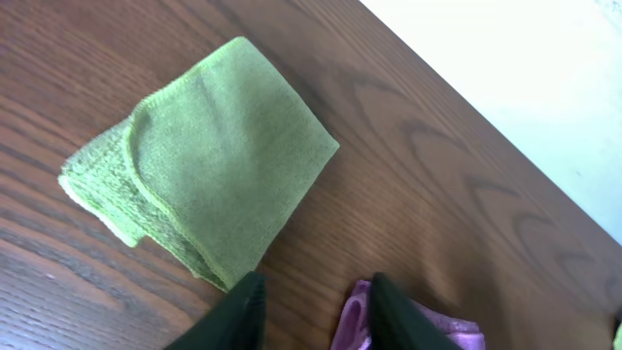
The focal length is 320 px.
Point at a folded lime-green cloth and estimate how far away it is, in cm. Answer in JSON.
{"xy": [203, 166], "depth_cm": 19.1}
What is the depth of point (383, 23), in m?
0.352
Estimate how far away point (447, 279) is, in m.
0.326
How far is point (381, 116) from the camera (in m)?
0.324
